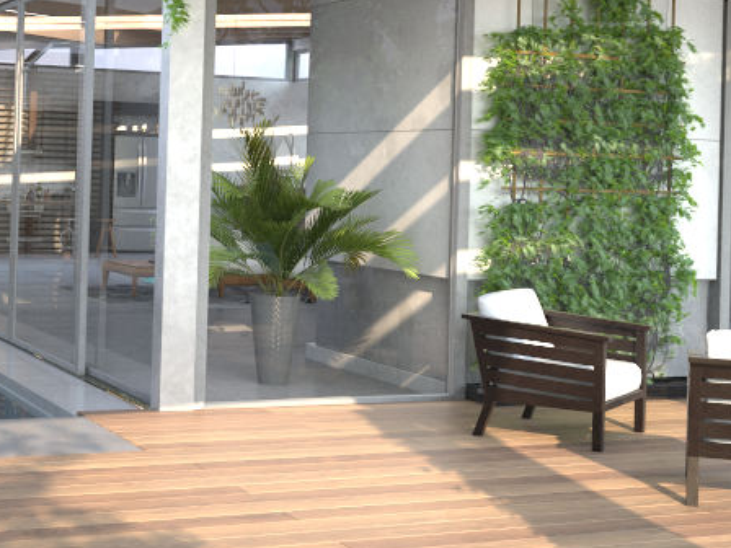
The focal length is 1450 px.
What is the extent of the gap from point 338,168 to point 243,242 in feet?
2.48

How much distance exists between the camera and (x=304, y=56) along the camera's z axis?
28.1 feet

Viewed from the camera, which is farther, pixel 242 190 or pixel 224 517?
pixel 242 190

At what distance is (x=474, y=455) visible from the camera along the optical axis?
738 cm

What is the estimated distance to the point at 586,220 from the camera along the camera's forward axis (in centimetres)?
943

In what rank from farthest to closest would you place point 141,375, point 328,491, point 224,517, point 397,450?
1. point 141,375
2. point 397,450
3. point 328,491
4. point 224,517

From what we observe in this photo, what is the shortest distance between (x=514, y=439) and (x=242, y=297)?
1.78m

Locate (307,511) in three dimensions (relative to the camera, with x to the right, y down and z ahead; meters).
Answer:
(-0.24, 0.96, 6.01)

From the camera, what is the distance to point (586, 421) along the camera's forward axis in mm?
8587

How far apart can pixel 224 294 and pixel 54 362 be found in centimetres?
224

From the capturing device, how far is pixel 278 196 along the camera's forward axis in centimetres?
857

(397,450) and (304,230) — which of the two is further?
(304,230)

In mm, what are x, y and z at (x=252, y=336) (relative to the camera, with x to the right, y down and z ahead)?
(-669, 369, 8552)

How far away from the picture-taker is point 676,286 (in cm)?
973

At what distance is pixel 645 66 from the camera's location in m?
9.40

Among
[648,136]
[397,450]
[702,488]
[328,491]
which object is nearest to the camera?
[328,491]

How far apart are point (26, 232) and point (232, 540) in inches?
233

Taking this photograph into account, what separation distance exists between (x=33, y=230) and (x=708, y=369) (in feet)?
19.3

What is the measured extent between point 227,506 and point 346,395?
2904 mm

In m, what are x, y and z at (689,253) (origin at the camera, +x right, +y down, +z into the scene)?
(2.16, -0.15, 10.01)

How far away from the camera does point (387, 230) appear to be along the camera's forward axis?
8.93m

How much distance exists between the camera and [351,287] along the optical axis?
8.84 metres

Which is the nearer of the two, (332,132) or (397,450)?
(397,450)
